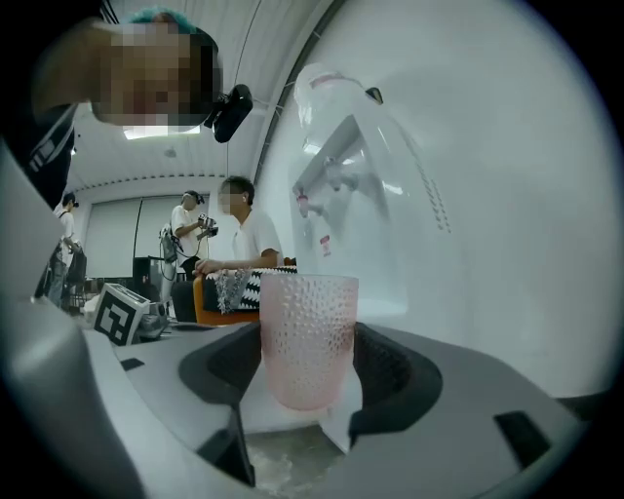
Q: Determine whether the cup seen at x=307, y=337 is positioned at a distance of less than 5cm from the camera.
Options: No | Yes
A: No
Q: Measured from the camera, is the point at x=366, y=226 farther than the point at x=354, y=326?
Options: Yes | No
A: Yes
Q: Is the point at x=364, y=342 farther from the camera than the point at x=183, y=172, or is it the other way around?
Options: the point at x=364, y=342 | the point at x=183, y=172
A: the point at x=183, y=172
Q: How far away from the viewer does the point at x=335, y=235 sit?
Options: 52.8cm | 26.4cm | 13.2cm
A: 26.4cm
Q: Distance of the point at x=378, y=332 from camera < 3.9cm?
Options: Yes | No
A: No
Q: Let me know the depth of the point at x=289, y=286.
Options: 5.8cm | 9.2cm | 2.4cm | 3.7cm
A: 9.2cm
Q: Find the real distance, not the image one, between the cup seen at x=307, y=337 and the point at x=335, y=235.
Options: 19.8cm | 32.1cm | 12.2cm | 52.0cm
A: 19.8cm
